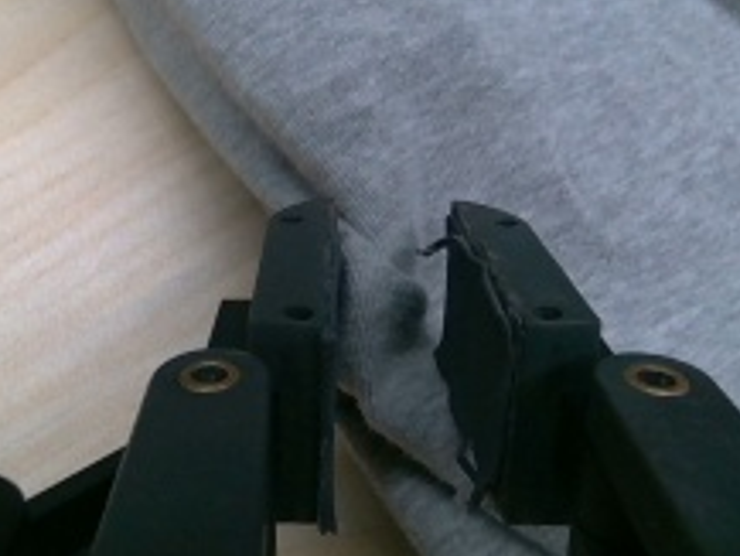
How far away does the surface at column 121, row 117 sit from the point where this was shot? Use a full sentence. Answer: Relative to the camera, the surface at column 121, row 117 sits at a depth of 147 millimeters.
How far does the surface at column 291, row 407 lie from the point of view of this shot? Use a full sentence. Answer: The surface at column 291, row 407 has a depth from the camera of 78 millimeters.
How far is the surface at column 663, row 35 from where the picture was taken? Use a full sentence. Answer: The surface at column 663, row 35 is at a depth of 178 millimeters.
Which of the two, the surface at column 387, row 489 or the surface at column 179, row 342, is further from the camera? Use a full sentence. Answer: Of the surface at column 387, row 489 and the surface at column 179, row 342, the one sitting further away is the surface at column 179, row 342.
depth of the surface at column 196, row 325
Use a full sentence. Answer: From where the picture was taken, the surface at column 196, row 325 is about 134 millimeters away.
